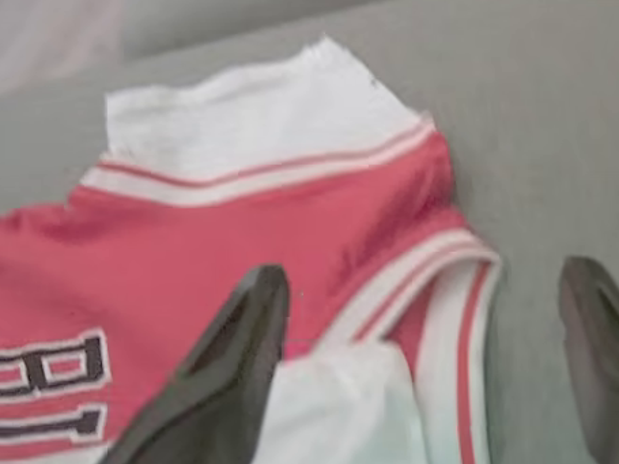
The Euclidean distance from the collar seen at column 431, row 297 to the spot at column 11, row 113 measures 34cm.
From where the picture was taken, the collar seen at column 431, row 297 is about 22cm away.
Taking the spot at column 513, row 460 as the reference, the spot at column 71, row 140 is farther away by 21cm.
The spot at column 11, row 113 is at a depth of 45cm.
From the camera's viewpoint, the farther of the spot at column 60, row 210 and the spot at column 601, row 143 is the spot at column 60, row 210.
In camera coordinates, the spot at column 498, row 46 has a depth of 32cm.
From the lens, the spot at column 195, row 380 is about 9cm away.
